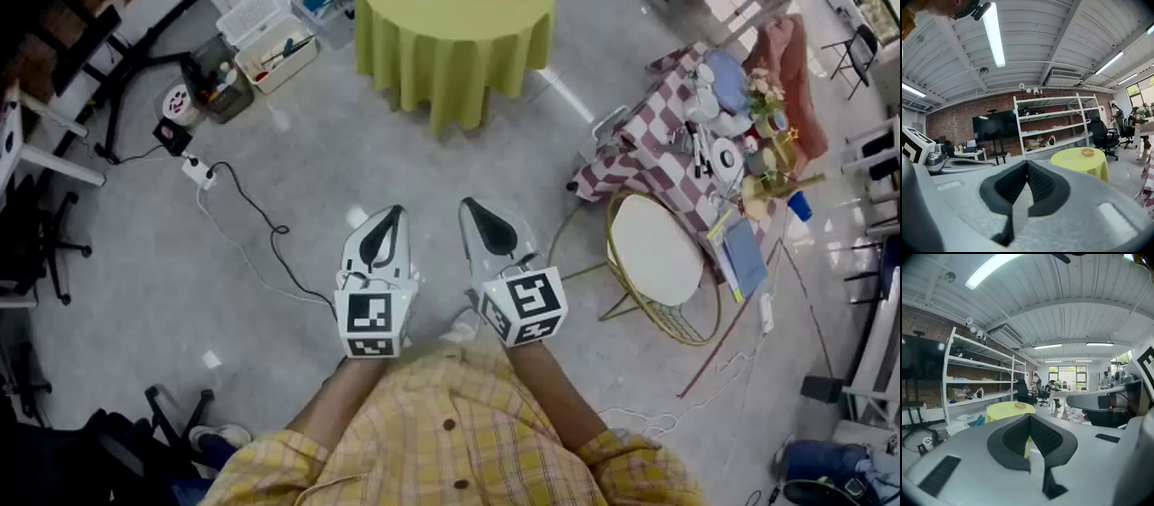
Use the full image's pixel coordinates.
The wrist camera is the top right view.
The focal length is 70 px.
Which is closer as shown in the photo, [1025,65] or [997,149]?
[1025,65]

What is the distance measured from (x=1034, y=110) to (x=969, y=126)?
239.4 cm

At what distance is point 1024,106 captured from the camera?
2.210 m

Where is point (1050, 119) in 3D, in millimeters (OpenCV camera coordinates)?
(791, -233, 2566)

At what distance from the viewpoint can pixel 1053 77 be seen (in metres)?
2.099

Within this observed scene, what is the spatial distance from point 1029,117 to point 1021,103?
492 millimetres

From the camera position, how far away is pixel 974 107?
2298 millimetres

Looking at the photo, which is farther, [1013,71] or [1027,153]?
[1013,71]

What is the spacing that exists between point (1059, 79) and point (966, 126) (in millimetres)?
3650

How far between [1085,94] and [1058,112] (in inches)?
96.40

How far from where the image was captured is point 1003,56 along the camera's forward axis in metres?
1.070

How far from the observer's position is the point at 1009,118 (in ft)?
6.343

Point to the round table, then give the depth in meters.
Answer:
(1083, 161), 0.613 meters

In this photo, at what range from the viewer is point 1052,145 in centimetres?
185.8

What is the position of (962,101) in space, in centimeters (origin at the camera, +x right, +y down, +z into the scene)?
(-245.3, -92.9, 216.4)

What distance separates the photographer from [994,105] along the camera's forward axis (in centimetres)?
239.3

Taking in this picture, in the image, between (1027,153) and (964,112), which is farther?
(964,112)

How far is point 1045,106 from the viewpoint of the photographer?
258.8 cm
